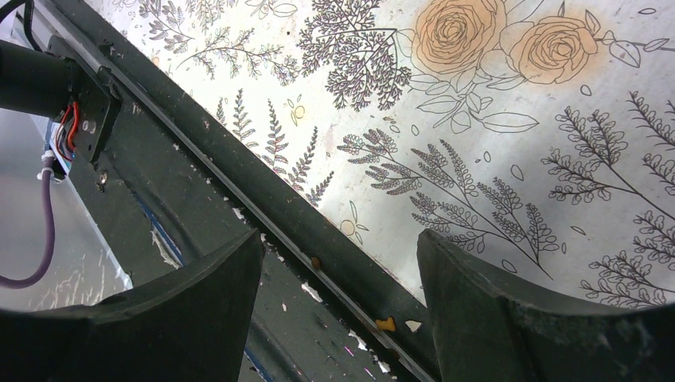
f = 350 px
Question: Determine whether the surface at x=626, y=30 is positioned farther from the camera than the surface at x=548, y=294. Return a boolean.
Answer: true

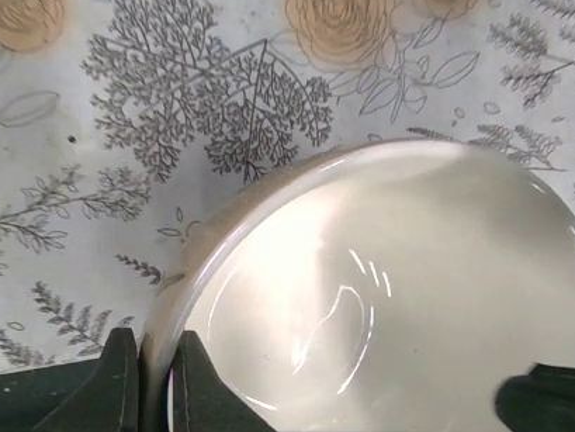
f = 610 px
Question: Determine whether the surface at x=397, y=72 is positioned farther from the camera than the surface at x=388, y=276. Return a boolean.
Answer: true

